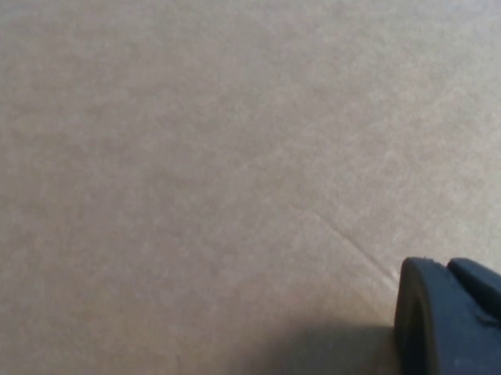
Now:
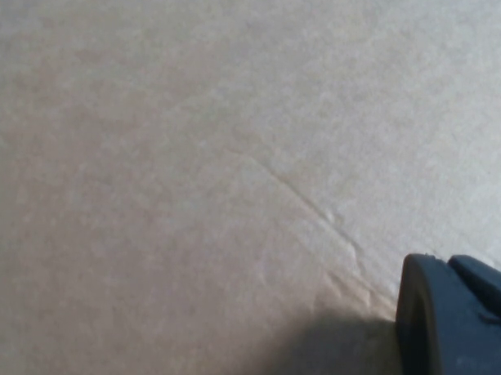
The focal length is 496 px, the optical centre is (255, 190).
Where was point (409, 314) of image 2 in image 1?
on the gripper
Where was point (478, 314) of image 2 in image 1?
on the gripper
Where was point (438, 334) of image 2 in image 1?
on the gripper
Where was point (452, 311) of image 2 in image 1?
on the gripper
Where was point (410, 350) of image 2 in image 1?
on the gripper
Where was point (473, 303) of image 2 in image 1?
on the gripper
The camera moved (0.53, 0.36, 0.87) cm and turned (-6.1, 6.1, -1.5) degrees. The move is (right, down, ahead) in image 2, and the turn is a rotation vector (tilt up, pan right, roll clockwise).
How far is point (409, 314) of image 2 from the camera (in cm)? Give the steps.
Match in image 1: it moves with the camera, so can't triangulate
Depth ≈ 10.9 cm
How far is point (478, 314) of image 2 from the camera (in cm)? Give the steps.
Match in image 1: it moves with the camera, so can't triangulate
Depth ≈ 8.9 cm
